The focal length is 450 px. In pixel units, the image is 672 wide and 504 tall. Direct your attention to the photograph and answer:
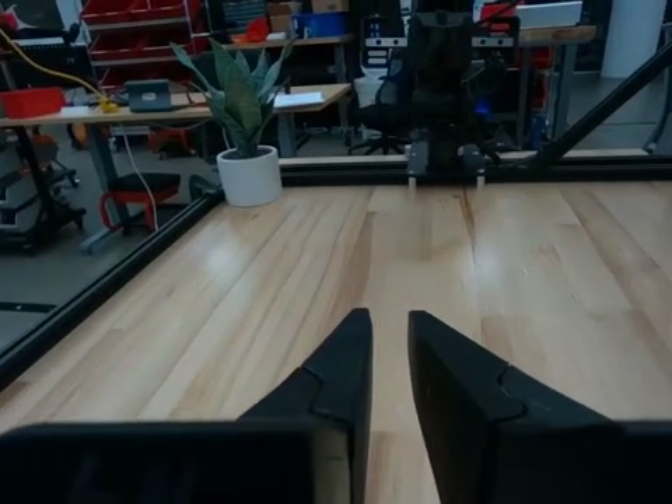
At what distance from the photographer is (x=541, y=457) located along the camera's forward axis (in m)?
0.05

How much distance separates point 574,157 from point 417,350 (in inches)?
30.16

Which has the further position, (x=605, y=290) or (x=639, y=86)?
(x=639, y=86)

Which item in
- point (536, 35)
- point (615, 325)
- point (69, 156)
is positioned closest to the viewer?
point (615, 325)

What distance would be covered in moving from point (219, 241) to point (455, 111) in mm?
391

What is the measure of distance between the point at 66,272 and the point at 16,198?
0.61 metres

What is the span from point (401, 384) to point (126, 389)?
0.22 metres

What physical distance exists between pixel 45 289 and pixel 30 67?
1.31 m

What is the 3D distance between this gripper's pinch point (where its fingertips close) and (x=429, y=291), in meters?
0.35

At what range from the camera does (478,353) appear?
7.9 centimetres

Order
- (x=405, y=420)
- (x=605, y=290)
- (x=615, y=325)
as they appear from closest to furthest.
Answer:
(x=405, y=420) → (x=615, y=325) → (x=605, y=290)

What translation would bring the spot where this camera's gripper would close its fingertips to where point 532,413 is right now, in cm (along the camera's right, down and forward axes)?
(1.2, 0.1, -5.1)

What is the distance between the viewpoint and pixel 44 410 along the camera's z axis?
348mm

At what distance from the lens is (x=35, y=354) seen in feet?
1.32

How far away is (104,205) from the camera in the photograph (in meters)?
2.87

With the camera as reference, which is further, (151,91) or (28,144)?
(28,144)

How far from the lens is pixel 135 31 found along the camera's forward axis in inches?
182.94

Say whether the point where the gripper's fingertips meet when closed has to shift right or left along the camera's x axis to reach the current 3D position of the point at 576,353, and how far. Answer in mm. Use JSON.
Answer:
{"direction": "right", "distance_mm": 175}

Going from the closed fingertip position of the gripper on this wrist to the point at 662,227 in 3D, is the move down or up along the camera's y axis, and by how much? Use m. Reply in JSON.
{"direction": "up", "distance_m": 0.050}

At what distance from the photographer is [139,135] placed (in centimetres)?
427.2

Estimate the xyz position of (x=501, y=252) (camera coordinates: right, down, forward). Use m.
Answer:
(0.189, 0.001, 0.509)

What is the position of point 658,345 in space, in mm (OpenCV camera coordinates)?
(255, 74, 347)

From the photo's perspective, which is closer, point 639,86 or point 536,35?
point 639,86

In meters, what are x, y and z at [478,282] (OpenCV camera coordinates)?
(0.145, 0.031, 0.457)

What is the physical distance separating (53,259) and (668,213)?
295.4cm

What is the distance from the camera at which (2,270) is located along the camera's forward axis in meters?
2.60

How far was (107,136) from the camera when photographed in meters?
2.70
